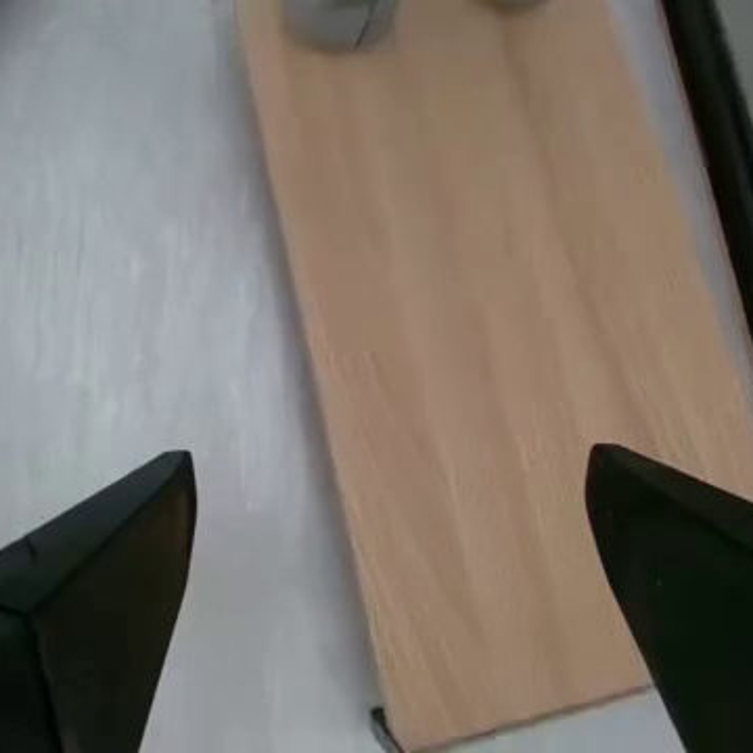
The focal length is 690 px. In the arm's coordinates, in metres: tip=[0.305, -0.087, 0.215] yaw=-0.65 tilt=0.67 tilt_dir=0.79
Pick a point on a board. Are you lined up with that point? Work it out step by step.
Board: pixel (517, 335)
Spot straight below the gripper: (302, 557)
Error right in the picture: about 0.093 m
Error up in the picture: about 0.097 m
Picture right, in the arm's axes = (cos(yaw), sin(yaw)) = (cos(-0.65), sin(-0.65)) = (0.796, -0.605)
Picture up, in the arm's axes = (-sin(yaw), cos(yaw)) = (0.605, 0.796)
Move = error right * picture right + error up * picture up = 0.093 * (0.796, -0.605) + 0.097 * (0.605, 0.796) = (0.133, 0.021) m
Goal = tip + move = (0.305, -0.087) + (0.133, 0.021) = (0.438, -0.066) m
Distance to move = sqrt(0.133^2 + 0.021^2) = 0.135 m
Lined up (within 0.02 m)? 0.135 >= 0.02, so no
